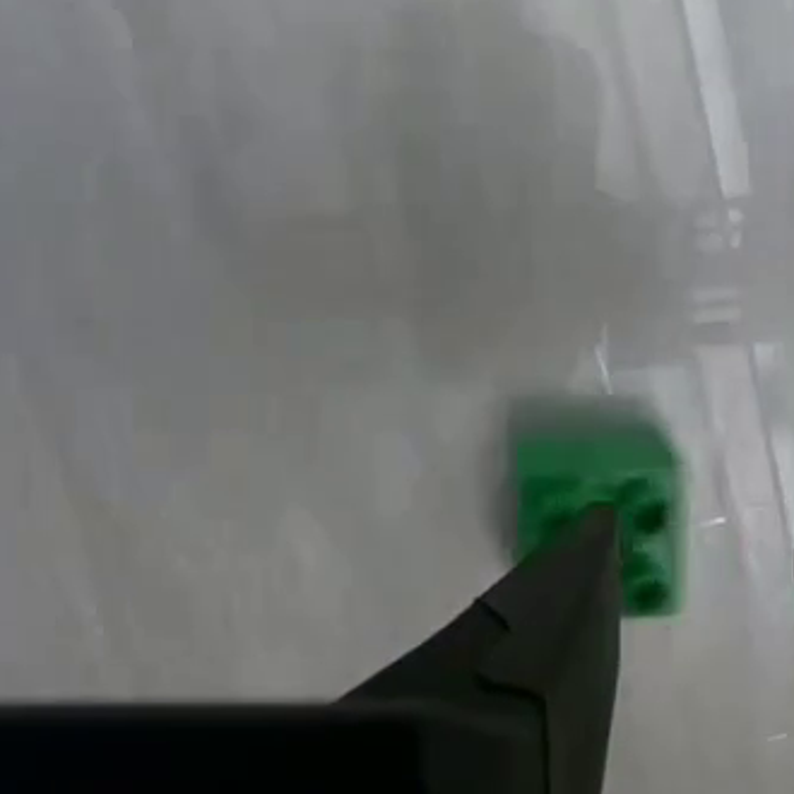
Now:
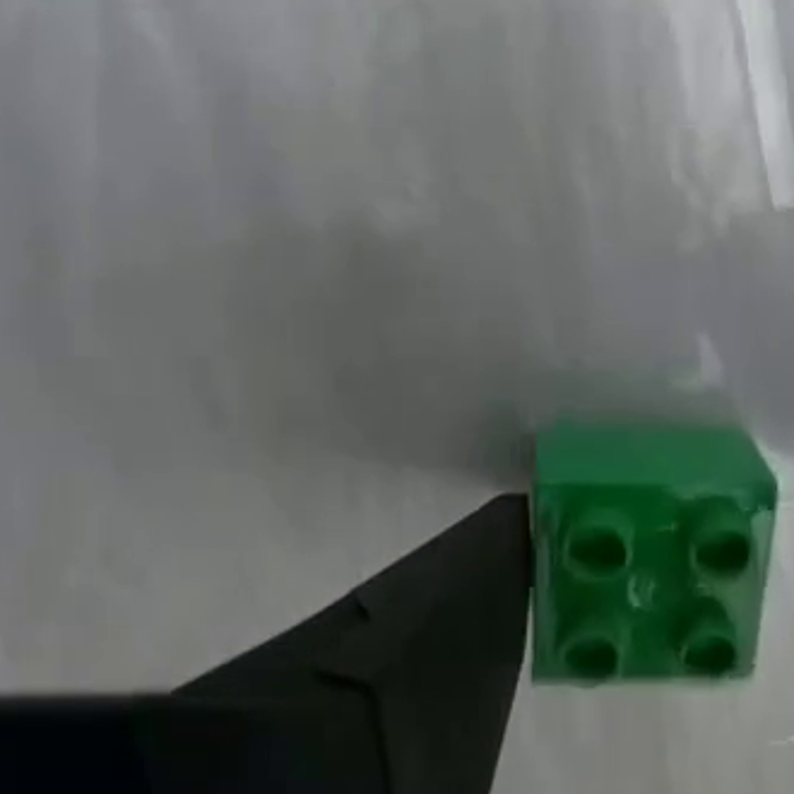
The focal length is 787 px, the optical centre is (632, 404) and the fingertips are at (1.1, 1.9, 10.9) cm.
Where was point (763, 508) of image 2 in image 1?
[679, 482]
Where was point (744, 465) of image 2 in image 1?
[661, 453]
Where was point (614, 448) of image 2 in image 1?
[566, 440]
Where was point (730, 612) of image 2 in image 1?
[658, 553]
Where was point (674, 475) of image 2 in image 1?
[609, 463]
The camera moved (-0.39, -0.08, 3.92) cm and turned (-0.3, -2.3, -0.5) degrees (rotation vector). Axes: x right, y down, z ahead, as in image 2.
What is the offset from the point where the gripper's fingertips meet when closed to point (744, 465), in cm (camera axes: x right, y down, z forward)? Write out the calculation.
In image 1: (661, 453)
Lens distortion: small
Corrected for the turn = (661, 453) rotated by (0.3, 2.3, 0.5) degrees = (692, 449)
Parallax in x = 692 - 744 = -52 px
Pixels from centre = 692 - 632 = 60 px
Depth = (focal length × move right - pixels from centre × move ahead) / parallax = (787 × (-0.39) - 60 × 3.92) / (-52) = (-306.93 - 235.2) / (-52) = -542.13 / (-52) = 10.4 cm
Right of the camera = (x - centre x) × depth / focal length = (744 - 632) × 10.4 / 787 = 1.5 cm
Down from the camera = (y - centre y) × depth / focal length = (465 - 404) × 10.4 / 787 = 0.8 cm
Offset = (right, down, depth) - fingertips = (1.5, 0.8, 10.4) - (1.1, 1.9, 10.9) = (0.4, -1.1, -0.5) cm
Between the fingers? maybe
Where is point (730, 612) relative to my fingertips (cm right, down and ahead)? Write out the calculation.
In image 1: (658, 553)
Lens distortion: small
Corrected for the turn = (658, 553) rotated by (0.3, 2.3, 0.5) degrees = (688, 549)
Parallax in y = 549 - 612 = -63 px
Pixels from centre = 549 - 404 = 145 px
Depth = (focal length × move down - pixels from centre × move ahead) / parallax = (787 × (-0.08) - 145 × 3.92) / (-63) = (-62.96 - 568.4) / (-63) = -631.36 / (-63) = 10.0 cm
Right of the camera = (x - centre x) × depth / focal length = (730 - 632) × 10.0 / 787 = 1.2 cm
Down from the camera = (y - centre y) × depth / focal length = (612 - 404) × 10.0 / 787 = 2.6 cm
Offset = (right, down, depth) - fingertips = (1.2, 2.6, 10.0) - (1.1, 1.9, 10.9) = (0.1, 0.7, -0.9) cm
Between the fingers? yes
